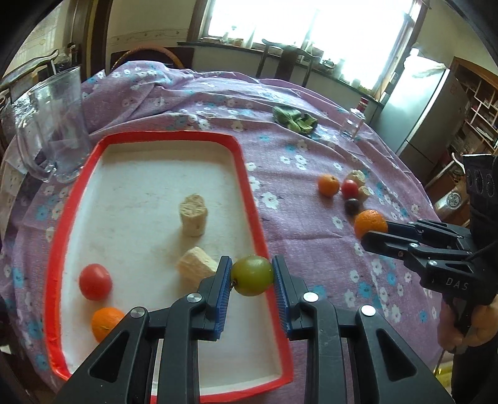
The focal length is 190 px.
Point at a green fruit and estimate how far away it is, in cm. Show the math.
Pixel: (252, 275)
Edge pixels: (249, 255), (255, 296)
Apparent size = sqrt((255 - 249)**2 + (296 - 255)**2) = 41 px
True size ~ 2.5 cm
Distance from the camera = focal length * true size / apparent size = 190 * 2.5 / 41 = 11.6 cm
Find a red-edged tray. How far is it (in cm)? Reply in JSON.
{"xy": [249, 192], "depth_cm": 21.0}
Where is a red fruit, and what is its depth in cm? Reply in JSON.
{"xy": [95, 281], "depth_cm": 10.9}
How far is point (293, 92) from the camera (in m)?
0.636
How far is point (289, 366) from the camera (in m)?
0.111
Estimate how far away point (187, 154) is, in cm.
25.5
